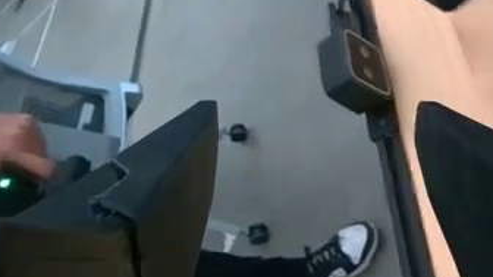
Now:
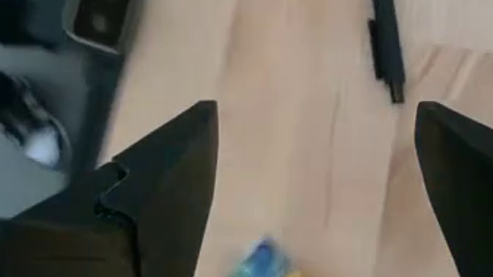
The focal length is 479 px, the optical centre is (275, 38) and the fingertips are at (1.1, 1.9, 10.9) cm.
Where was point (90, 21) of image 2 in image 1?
[362, 70]
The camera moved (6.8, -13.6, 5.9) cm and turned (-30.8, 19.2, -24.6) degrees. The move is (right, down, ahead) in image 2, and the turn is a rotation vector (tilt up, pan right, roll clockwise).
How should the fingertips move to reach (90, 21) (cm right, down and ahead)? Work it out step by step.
Same point in image 1: (362, 70)
Lens distortion: small
Corrected for the turn = (362, 70) rotated by (30.8, -19.2, 24.6) degrees = (239, -197)
Shift in y = -197 - 21 = -218 px
Pixels from centre = -197 - 38 = -235 px
Depth = (focal length · move down - pixels from centre · move ahead) / shift = (479 · (-13.6) - (-235) · 5.9) / (-218) = (-6514.4 - (-1386.5)) / (-218) = -5127.9 / (-218) = 23.5 cm
Right of the camera = (x - centre x) · depth / focal length = (90 - 275) · 23.5 / 479 = -9.1 cm
Down from the camera = (y - centre y) · depth / focal length = (21 - 38) · 23.5 / 479 = -0.8 cm
Offset = (right, down, depth) - fingertips = (-9.1, -0.8, 23.5) - (1.1, 1.9, 10.9) = (-10.2, -2.7, 12.6) cm
Would closing now pinch that exact spot? no
